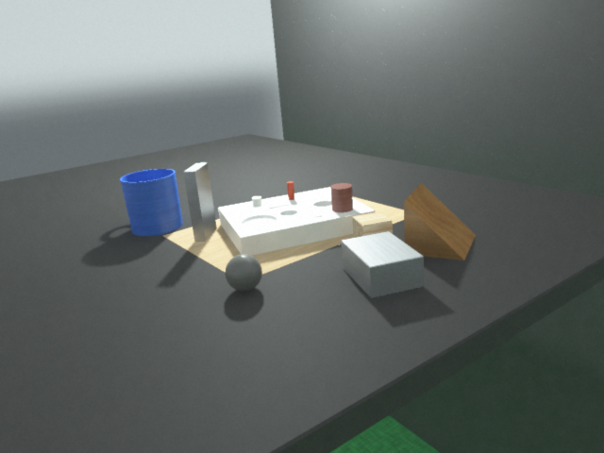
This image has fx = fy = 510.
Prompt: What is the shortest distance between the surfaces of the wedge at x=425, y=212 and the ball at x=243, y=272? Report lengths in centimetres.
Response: 18

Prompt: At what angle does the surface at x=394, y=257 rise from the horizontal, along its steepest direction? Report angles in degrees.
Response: 2

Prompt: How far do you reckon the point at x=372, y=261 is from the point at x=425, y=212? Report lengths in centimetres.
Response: 13

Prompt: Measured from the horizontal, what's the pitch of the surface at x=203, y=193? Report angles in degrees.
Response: 89

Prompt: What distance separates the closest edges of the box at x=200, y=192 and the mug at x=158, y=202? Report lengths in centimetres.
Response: 5

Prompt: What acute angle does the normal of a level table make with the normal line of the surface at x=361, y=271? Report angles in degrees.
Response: 90

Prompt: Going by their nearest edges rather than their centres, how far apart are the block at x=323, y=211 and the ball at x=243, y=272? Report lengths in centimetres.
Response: 7

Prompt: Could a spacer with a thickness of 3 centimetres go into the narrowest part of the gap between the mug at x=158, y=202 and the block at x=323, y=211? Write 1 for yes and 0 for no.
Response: 1

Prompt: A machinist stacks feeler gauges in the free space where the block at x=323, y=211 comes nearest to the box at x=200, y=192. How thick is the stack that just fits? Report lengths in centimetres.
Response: 1

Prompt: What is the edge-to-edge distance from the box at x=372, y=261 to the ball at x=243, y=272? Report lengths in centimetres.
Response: 9

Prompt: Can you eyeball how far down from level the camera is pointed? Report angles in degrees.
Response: 20

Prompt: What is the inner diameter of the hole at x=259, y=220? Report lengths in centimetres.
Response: 5

